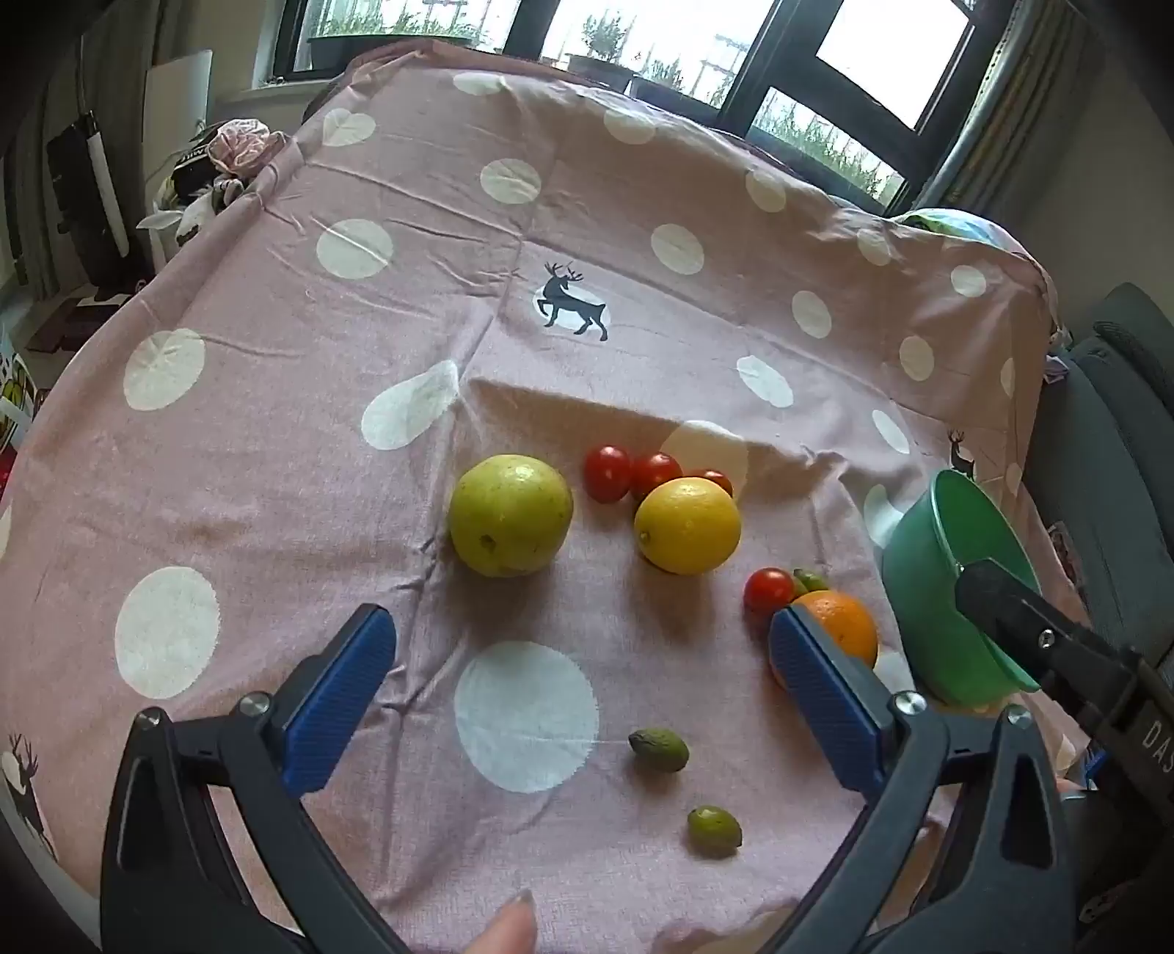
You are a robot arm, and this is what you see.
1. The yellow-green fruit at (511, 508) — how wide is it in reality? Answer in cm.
approximately 5.2 centimetres
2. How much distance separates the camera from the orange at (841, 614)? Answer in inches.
approximately 7.5 inches
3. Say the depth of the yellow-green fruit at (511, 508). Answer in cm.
approximately 17.3 centimetres
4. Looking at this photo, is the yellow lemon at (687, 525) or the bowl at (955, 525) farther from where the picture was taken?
the bowl
